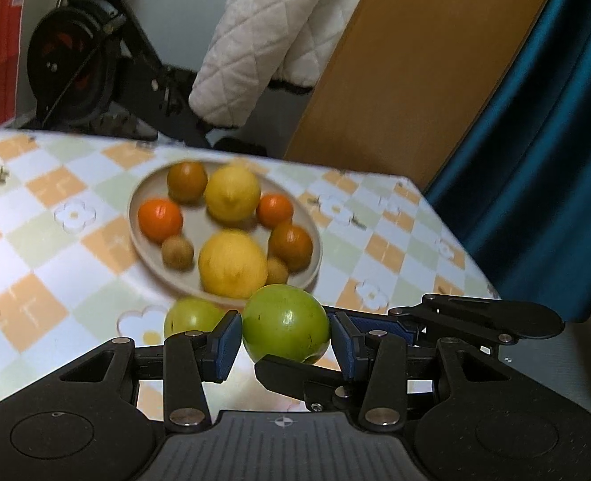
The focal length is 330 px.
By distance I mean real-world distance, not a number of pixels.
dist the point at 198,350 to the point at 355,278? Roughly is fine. ~28 centimetres
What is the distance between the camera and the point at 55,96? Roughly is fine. It's about 90 centimetres away.
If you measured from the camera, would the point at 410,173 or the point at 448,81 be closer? The point at 448,81 sits closer.
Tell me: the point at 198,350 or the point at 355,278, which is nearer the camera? The point at 198,350 is nearer.
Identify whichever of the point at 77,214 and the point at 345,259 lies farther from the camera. That would be the point at 345,259.
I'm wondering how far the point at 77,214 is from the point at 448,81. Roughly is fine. 63 centimetres or so.
